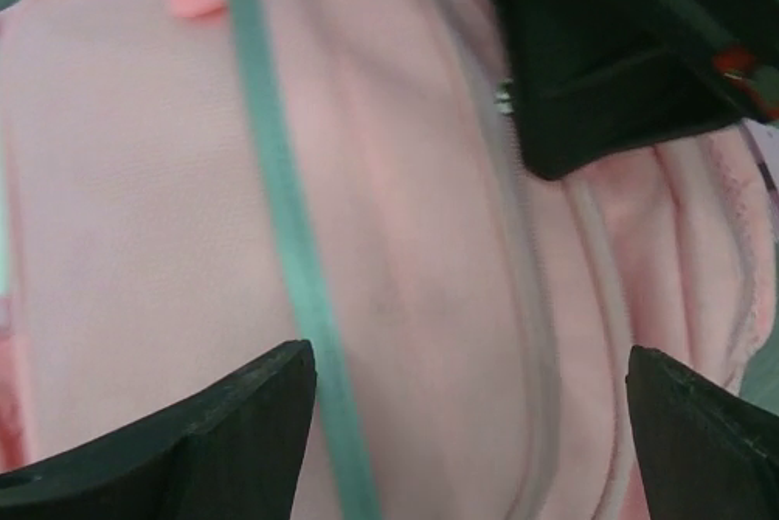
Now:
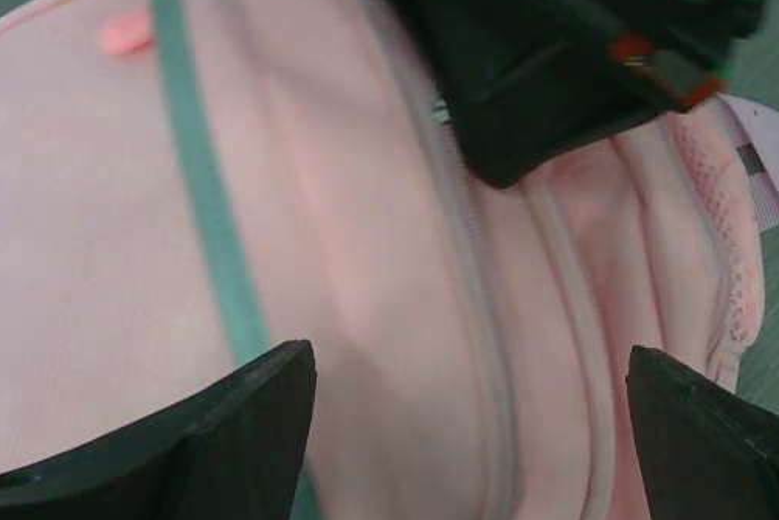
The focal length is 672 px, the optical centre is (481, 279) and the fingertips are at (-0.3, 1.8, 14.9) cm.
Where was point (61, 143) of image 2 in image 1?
[121, 99]
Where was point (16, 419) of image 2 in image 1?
[61, 369]
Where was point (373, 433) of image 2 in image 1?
[421, 409]
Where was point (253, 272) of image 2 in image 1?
[318, 239]
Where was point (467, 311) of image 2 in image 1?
[517, 296]
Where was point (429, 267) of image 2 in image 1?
[482, 250]
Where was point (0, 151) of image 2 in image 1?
[54, 101]
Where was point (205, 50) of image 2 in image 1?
[279, 22]
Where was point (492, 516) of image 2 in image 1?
[531, 488]
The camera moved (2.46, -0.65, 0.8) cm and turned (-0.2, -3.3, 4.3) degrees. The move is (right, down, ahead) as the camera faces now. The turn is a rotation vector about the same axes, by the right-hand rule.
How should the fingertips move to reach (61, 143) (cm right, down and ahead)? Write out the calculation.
Same point in image 1: (121, 99)
Lens distortion: small
Without the rotation = (121, 99) rotated by (0.2, 3.3, -4.3) degrees = (157, 127)
Shift in x = 157 - 61 = 96 px
Pixels from centre = 157 - 481 = -324 px
Depth = (focal length * move right - pixels from centre * move ahead) / shift = (672 * 2.46 - (-324) * 0.8) / 96 = (1653.12 - (-259.2)) / 96 = 1912.32 / 96 = 19.9 cm
Right of the camera: about -12.6 cm
Down from the camera: about -4.1 cm
Offset = (right, down, depth) - fingertips = (-12.6, -4.1, 19.9) - (-0.3, 1.8, 14.9) = (-12.3, -5.9, 5.0) cm
Is that point where the fingertips would close? no
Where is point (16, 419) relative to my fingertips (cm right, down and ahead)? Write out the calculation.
Same point in image 1: (61, 369)
Lens distortion: small
Without the rotation = (61, 369) rotated by (0.2, 3.3, -4.3) degrees = (121, 392)
Shift in x = 121 - 16 = 105 px
Pixels from centre = 121 - 481 = -360 px
Depth = (focal length * move right - pixels from centre * move ahead) / shift = (672 * 2.46 - (-360) * 0.8) / 105 = (1653.12 - (-288)) / 105 = 1941.12 / 105 = 18.5 cm
Right of the camera: about -13.0 cm
Down from the camera: about 3.9 cm
Offset = (right, down, depth) - fingertips = (-13.0, 3.9, 18.5) - (-0.3, 1.8, 14.9) = (-12.7, 2.1, 3.6) cm
Is that point where the fingertips would close? no
